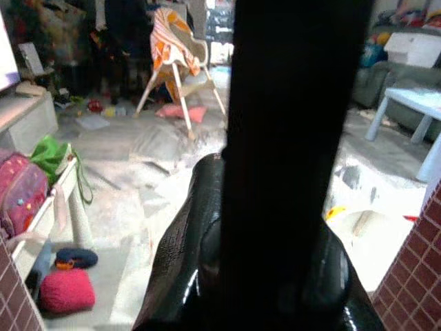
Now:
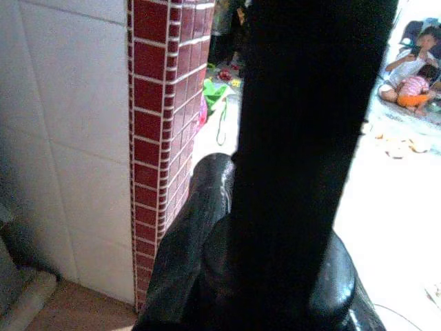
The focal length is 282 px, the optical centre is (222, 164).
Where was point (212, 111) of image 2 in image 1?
[59, 174]
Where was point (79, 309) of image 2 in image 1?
out of view
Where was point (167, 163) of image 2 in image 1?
out of view
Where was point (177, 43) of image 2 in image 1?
out of view
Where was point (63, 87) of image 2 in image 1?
out of view
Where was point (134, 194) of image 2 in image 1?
out of view
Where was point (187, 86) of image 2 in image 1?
out of view
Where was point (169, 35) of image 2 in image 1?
out of view
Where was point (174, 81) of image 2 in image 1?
out of view
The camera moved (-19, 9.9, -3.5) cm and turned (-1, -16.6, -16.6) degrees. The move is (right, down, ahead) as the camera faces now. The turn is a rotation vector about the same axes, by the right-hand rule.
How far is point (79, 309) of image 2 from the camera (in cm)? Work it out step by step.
Same point in image 1: out of view, so can't triangulate
Estimated depth ≈ 77.5 cm
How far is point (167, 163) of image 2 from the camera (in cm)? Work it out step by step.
Same point in image 1: out of view, so can't triangulate
Estimated depth ≈ 48.3 cm
